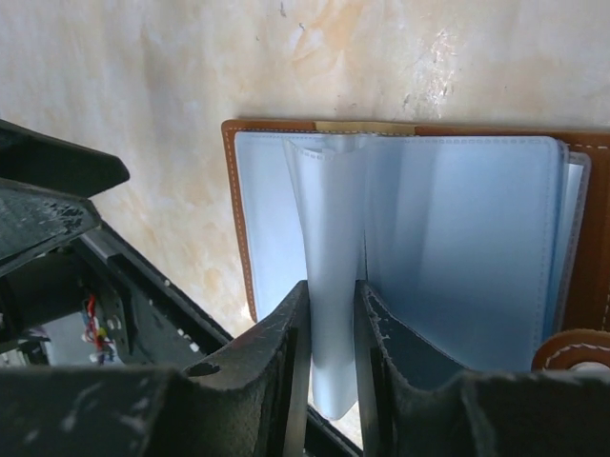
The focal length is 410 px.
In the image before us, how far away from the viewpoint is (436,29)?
0.367ft

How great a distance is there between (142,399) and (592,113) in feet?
0.346

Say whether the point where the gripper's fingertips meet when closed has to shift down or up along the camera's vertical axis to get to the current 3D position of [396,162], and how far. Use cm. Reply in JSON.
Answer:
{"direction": "up", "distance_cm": 4.1}

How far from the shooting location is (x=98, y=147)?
1.071ft

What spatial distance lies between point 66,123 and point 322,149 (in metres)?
0.316

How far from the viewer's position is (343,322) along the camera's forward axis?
5.53 inches

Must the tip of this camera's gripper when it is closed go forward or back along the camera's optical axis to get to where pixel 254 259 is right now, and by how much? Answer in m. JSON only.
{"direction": "forward", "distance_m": 0.043}

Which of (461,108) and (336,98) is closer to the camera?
(461,108)

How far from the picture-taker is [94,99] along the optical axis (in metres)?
0.306

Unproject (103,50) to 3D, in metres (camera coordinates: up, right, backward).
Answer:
(0.113, -0.127, -0.273)

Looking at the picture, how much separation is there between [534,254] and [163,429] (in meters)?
0.092

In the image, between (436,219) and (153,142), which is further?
(153,142)

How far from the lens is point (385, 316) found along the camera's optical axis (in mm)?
105

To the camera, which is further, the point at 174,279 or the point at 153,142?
the point at 174,279

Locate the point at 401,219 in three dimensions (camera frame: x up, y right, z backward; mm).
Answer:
(3, 29, -123)

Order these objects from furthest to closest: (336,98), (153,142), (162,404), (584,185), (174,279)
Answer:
1. (174,279)
2. (153,142)
3. (336,98)
4. (584,185)
5. (162,404)

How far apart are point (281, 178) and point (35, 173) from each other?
0.425 ft

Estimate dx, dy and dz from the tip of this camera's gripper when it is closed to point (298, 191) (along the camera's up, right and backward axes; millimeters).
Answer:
(34, -12, 1)

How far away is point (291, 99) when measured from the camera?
0.529 ft

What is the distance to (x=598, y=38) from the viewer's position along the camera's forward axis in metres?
0.085

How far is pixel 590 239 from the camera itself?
0.089 meters

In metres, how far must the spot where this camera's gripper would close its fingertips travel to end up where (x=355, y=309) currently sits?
0.018

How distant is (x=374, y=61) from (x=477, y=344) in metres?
0.092

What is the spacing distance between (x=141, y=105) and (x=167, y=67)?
0.043m

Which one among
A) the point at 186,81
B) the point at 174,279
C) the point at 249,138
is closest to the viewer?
the point at 249,138

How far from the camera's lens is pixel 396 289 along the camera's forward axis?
13.1 centimetres

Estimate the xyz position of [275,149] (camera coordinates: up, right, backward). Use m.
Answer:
(0.030, -0.011, -0.159)
